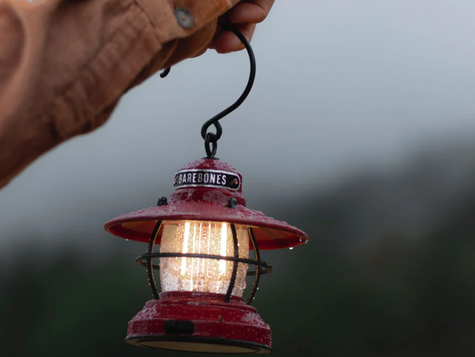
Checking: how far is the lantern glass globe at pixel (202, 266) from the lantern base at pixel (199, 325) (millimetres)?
50 mm
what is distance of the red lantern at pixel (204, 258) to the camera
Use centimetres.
65.5 cm
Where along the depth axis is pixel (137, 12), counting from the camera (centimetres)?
44.3 cm
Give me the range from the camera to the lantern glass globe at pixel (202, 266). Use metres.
0.671 m
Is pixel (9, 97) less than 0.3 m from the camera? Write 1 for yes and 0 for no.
0
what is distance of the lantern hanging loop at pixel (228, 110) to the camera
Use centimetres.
66.4 cm
